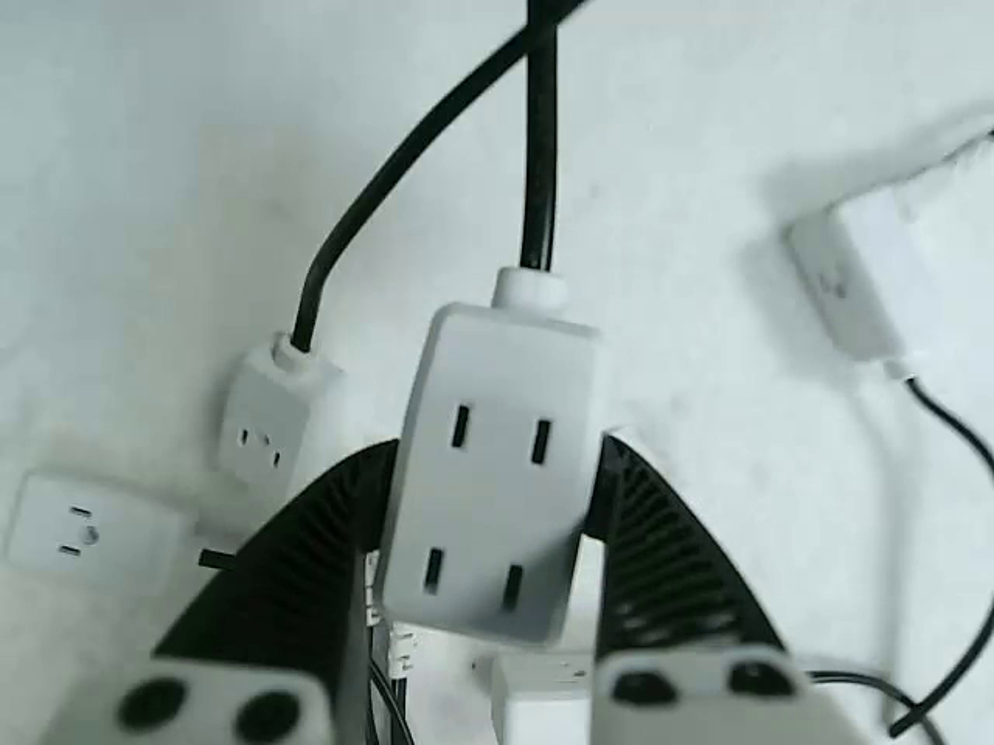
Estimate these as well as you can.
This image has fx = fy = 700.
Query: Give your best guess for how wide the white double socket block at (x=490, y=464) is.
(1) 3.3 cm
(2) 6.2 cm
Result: (1) 3.3 cm
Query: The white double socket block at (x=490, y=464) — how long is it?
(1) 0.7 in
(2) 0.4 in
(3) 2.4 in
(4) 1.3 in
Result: (3) 2.4 in
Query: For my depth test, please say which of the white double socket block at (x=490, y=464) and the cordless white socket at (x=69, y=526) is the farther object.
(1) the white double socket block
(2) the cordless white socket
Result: (2) the cordless white socket
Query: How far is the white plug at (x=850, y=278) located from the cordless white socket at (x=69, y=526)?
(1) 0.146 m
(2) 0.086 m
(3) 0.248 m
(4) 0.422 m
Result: (3) 0.248 m
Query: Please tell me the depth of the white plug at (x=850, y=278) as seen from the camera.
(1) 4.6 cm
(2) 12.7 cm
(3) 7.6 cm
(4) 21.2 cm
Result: (4) 21.2 cm
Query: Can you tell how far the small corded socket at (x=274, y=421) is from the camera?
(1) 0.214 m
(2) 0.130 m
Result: (1) 0.214 m
